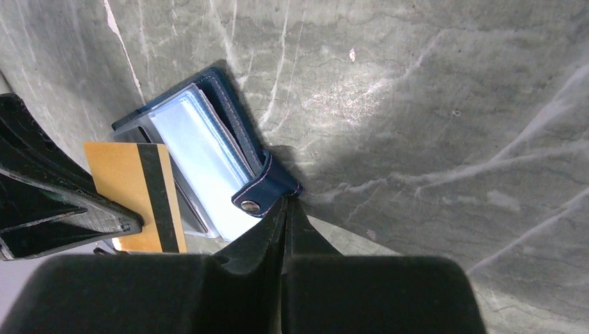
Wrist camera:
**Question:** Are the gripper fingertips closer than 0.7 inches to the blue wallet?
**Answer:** No

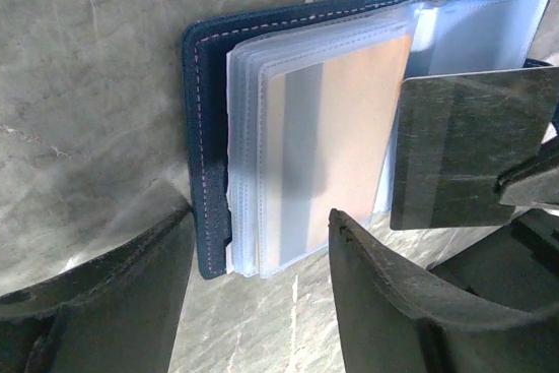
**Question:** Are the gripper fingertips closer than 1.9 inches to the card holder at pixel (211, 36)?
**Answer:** No

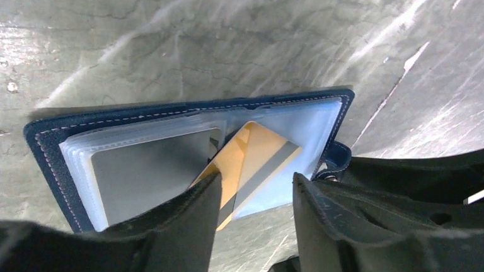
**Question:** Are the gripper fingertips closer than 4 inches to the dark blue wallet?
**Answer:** Yes

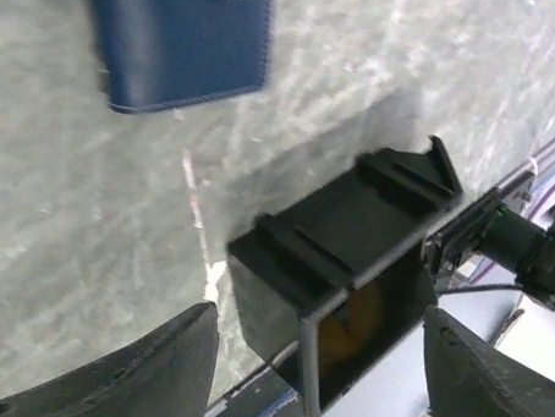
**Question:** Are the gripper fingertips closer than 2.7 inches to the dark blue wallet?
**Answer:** No

